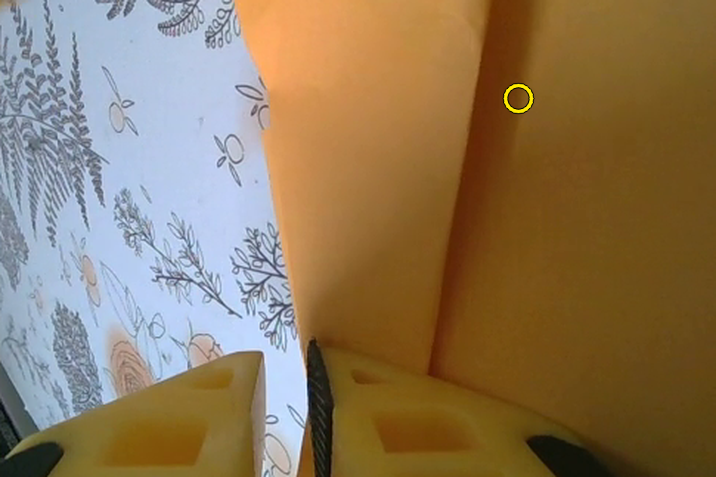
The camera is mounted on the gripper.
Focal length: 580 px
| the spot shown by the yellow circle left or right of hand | right |
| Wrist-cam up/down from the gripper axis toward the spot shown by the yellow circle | up |
